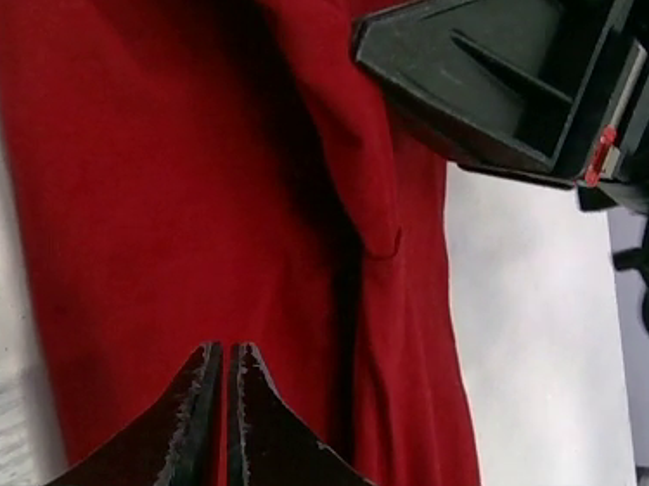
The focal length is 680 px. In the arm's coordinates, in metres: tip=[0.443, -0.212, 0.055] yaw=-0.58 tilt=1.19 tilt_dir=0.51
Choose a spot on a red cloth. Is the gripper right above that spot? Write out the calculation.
Red cloth: pixel (222, 184)
Where the gripper would land: (113, 347)
Error right in the picture ≈ 0.040 m
Error up in the picture ≈ 0.049 m
Picture right, in the arm's axes = (cos(yaw), sin(yaw)) = (cos(-0.58), sin(-0.58)) = (0.836, -0.548)
Picture up, in the arm's axes = (-sin(yaw), cos(yaw)) = (0.548, 0.836)
Move = error right × picture right + error up × picture up = 0.040 × (0.836, -0.548) + 0.049 × (0.548, 0.836) = (0.060, 0.019) m
Goal = tip + move = (0.443, -0.212) + (0.060, 0.019) = (0.503, -0.193) m
Distance to move = √(0.060² + 0.019²) = 0.063 m
Lined up (within 0.02 m)? 0.063 ≥ 0.02, so no
